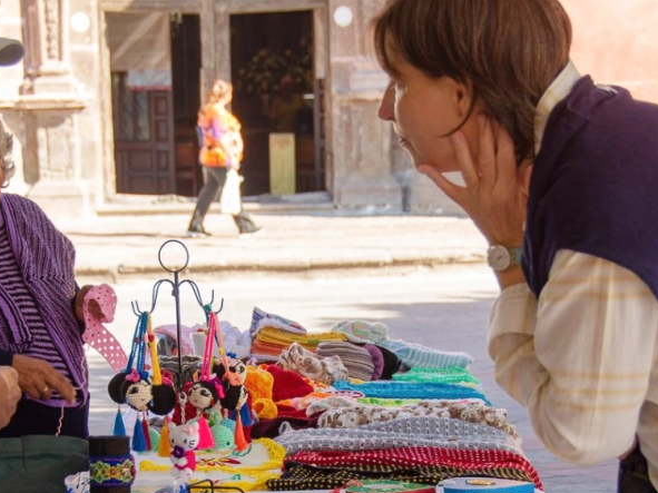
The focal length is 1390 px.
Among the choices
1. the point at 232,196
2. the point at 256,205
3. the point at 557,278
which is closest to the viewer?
the point at 557,278

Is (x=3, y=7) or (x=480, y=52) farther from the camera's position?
(x=3, y=7)

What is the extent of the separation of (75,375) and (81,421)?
200 mm

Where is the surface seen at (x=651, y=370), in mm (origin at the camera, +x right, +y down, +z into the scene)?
(472, 181, 2046)

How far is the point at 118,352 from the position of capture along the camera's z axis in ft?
13.8

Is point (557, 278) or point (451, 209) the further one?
point (451, 209)

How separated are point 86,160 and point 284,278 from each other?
5.97 metres

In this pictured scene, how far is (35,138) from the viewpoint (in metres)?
17.9

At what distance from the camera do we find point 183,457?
11.5 ft

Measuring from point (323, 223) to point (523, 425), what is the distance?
992 centimetres

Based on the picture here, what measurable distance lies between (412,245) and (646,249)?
480 inches

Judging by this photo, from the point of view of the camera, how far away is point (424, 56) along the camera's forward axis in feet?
7.15

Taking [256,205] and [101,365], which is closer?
[101,365]

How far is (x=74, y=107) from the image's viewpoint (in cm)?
1781

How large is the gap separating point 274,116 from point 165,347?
1696 cm

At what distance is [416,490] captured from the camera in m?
3.36

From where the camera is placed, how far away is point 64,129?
58.6ft

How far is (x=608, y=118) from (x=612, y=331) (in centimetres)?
32

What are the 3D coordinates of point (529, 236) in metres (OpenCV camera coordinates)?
(0.30, -0.01, 2.12)

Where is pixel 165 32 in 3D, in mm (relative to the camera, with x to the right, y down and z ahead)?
(-2388, -3116, 20291)

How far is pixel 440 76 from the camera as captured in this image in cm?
217

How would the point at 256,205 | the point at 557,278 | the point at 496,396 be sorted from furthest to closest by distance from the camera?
the point at 256,205, the point at 496,396, the point at 557,278

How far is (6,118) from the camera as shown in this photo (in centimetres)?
1779
